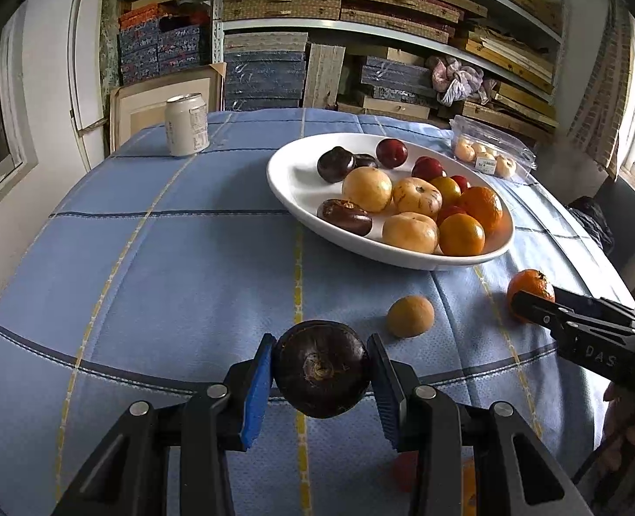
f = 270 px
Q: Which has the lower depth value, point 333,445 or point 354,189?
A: Point 333,445
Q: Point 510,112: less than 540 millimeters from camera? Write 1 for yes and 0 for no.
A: 0
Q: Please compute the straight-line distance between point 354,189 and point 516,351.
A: 188 millimeters
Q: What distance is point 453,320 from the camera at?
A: 170 millimeters
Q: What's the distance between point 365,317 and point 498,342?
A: 106 millimeters
